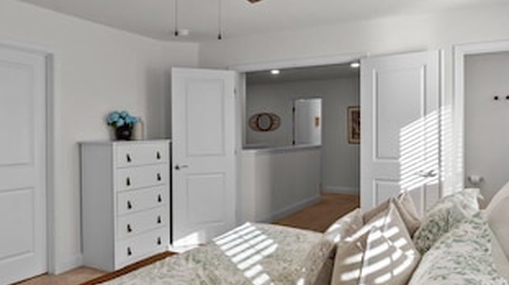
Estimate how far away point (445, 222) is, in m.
1.583
